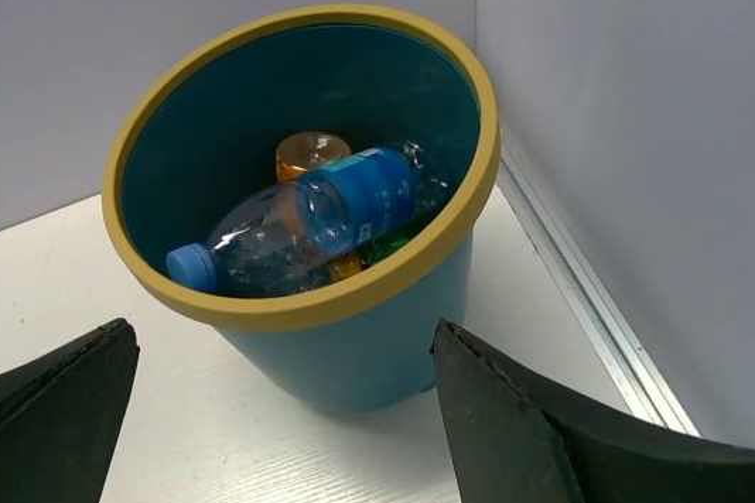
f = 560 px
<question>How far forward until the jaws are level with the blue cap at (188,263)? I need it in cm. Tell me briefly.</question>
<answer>Approximately 12.6 cm.</answer>
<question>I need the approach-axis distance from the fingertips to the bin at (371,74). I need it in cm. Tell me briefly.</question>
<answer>29.6 cm.</answer>
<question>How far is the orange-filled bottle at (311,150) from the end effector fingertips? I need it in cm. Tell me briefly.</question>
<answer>Looks like 33.2 cm.</answer>
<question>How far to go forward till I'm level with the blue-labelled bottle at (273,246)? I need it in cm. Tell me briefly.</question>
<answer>16.1 cm in the pointing direction.</answer>
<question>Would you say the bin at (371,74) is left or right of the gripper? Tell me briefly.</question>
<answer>right</answer>
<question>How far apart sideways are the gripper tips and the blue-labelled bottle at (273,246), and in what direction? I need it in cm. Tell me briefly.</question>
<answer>Best guess: 1.7 cm left.</answer>
